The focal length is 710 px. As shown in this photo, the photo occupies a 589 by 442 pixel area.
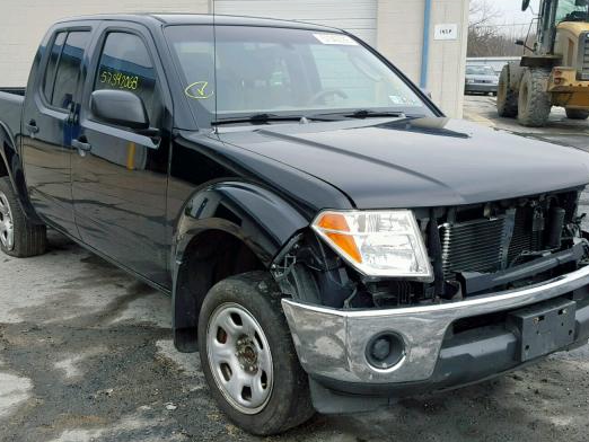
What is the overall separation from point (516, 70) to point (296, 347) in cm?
1705

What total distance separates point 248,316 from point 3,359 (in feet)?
5.89

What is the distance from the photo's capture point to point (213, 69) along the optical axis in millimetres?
3704

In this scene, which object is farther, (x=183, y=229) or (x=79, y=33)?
(x=79, y=33)

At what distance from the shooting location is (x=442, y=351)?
2611 millimetres

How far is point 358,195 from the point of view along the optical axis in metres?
2.59

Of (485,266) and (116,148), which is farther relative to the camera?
(116,148)

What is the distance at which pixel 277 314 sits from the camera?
280 centimetres

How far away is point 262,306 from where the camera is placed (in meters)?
2.83

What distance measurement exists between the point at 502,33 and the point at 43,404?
7158 centimetres

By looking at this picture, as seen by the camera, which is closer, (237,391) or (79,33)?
(237,391)

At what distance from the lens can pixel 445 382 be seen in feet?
8.71

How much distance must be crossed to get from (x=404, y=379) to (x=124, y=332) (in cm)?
228

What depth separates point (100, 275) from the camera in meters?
5.43

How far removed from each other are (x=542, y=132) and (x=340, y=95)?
1303cm

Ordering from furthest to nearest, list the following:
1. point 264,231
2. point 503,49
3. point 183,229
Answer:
point 503,49 > point 183,229 > point 264,231

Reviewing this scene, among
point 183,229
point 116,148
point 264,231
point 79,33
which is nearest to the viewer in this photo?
point 264,231

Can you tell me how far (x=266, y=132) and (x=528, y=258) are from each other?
4.39 ft

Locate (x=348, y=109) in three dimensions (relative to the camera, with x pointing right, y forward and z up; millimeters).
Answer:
(299, 3937, 620)

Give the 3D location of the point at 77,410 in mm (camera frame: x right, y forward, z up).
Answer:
(-1037, 3365, -907)

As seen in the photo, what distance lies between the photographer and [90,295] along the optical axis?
196 inches

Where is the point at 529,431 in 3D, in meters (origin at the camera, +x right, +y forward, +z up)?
(1.07, 3.18, -0.95)

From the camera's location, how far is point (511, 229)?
9.84 ft
